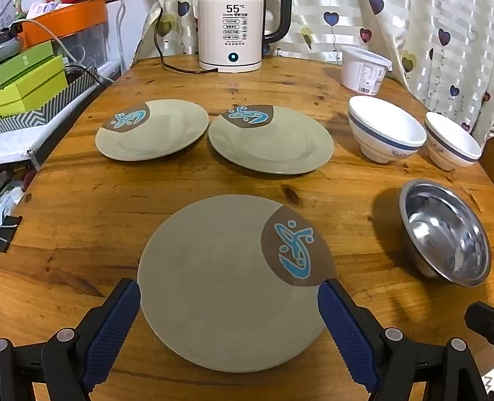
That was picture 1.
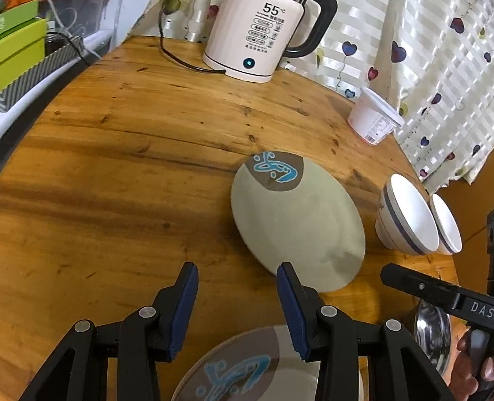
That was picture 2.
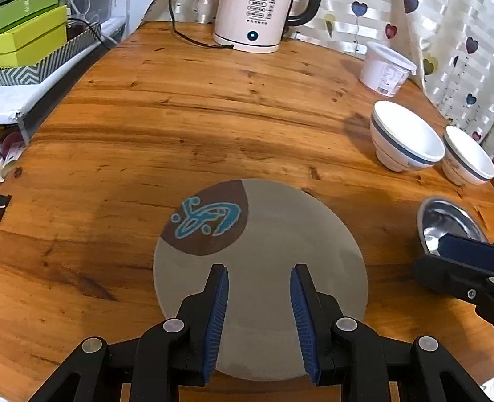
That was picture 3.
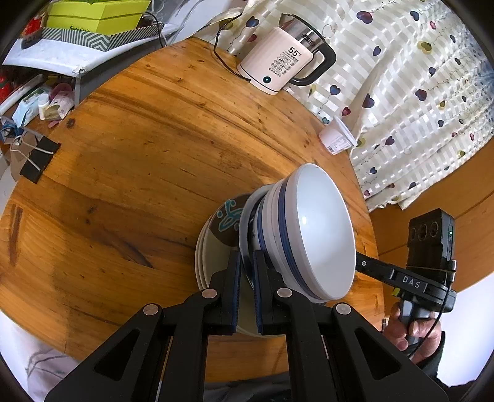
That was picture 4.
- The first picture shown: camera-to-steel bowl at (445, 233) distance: 22.5 cm
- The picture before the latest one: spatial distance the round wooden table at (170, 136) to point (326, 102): 25.6 cm
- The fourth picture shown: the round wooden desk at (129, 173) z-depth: 16.1 cm
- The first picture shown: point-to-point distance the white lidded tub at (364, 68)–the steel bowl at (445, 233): 36.7 cm
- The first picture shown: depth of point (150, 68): 53.4 cm
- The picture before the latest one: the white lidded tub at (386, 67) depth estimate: 43.8 cm
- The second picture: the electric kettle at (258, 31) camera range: 29.1 cm
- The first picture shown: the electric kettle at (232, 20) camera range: 41.9 cm
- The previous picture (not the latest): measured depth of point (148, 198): 23.2 cm
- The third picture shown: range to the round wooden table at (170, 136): 28.6 cm
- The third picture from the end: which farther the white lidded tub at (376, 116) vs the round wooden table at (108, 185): the white lidded tub
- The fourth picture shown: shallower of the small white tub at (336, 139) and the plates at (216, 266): the plates
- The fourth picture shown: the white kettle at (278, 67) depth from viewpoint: 38.4 cm
